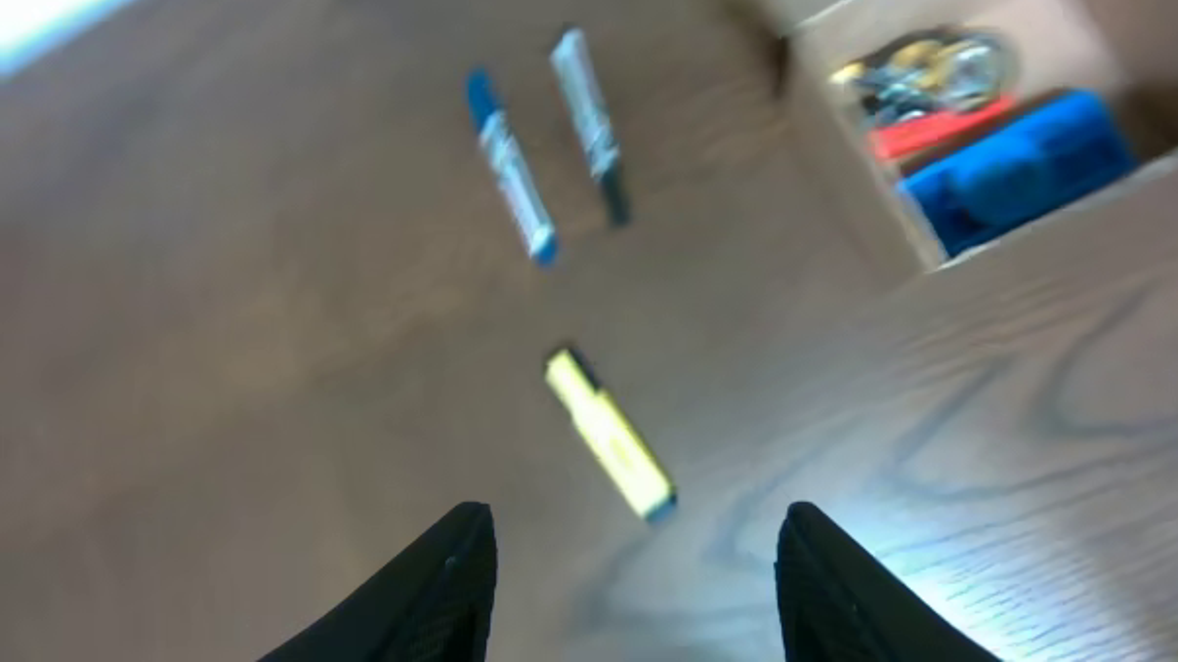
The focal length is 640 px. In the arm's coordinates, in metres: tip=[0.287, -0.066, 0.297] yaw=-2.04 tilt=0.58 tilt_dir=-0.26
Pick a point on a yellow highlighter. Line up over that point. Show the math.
Yellow highlighter: at (608, 434)
Spot straight below the gripper: (693, 420)
Offset right in the image ≈ -0.051 m
Offset up in the image ≈ -0.009 m
Image right, in the arm's axes = (cos(yaw), sin(yaw)) = (cos(-2.04), sin(-2.04)) = (-0.452, -0.892)
Image up, in the arm's axes = (-sin(yaw), cos(yaw)) = (0.892, -0.452)
Move = offset right · image right + offset up · image up = -0.051 · (-0.452, -0.892) + (-0.009) · (0.892, -0.452) = (0.015, 0.050) m
New position = tip + move = (0.287, -0.066) + (0.015, 0.050) = (0.302, -0.016) m
Distance to move = √(0.015² + 0.050²) = 0.052 m
Lined up before the move (within 0.02 m)? 0.052 ≥ 0.02, so no
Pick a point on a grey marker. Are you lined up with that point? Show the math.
Grey marker: at (589, 125)
Spot straight below the gripper: (693, 420)
Offset right in the image ≈ -0.070 m
Offset up in the image ≈ 0.195 m
Image right, in the arm's axes = (cos(yaw), sin(yaw)) = (cos(-2.04), sin(-2.04)) = (-0.452, -0.892)
Image up, in the arm's axes = (-sin(yaw), cos(yaw)) = (0.892, -0.452)
Move = offset right · image right + offset up · image up = -0.070 · (-0.452, -0.892) + 0.195 · (0.892, -0.452) = (0.206, -0.026) m
New position = tip + move = (0.287, -0.066) + (0.206, -0.026) = (0.493, -0.092) m
Distance to move = √(0.206² + (-0.026)²) = 0.208 m
Lined up (within 0.02 m)? 0.208 ≥ 0.02, so no
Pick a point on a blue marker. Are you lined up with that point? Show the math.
Blue marker: at (510, 165)
Spot straight below the gripper: (693, 420)
Offset right in the image ≈ -0.123 m
Offset up in the image ≈ 0.169 m
Image right, in the arm's axes = (cos(yaw), sin(yaw)) = (cos(-2.04), sin(-2.04)) = (-0.452, -0.892)
Image up, in the arm's axes = (-sin(yaw), cos(yaw)) = (0.892, -0.452)
Move = offset right · image right + offset up · image up = -0.123 · (-0.452, -0.892) + 0.169 · (0.892, -0.452) = (0.206, 0.033) m
New position = tip + move = (0.287, -0.066) + (0.206, 0.033) = (0.493, -0.033) m
Distance to move = √(0.206² + 0.033²) = 0.209 m
Lined up (within 0.02 m)? 0.209 ≥ 0.02, so no
